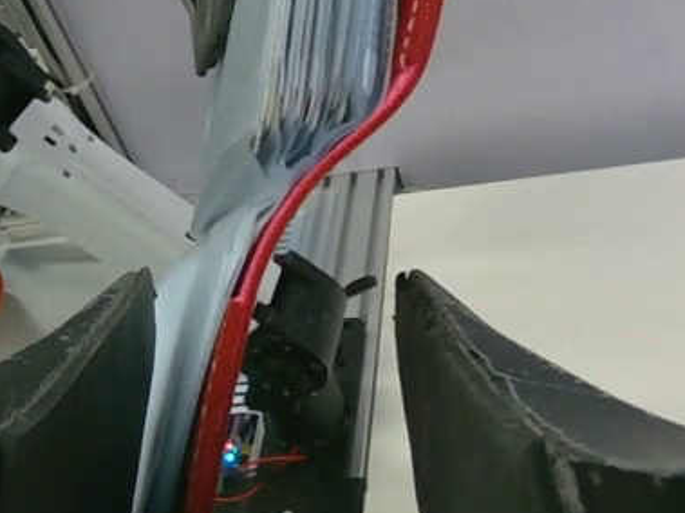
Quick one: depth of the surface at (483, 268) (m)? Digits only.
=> 0.70
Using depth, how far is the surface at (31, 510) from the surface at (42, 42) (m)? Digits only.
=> 0.76
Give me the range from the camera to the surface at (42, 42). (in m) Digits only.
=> 0.74
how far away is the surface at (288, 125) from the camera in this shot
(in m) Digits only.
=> 0.12
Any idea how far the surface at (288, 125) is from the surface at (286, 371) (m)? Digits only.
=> 0.41
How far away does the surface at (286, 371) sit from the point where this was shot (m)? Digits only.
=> 0.52
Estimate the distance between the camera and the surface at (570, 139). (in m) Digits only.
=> 0.78
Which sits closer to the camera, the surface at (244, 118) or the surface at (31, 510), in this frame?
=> surface at (31, 510)
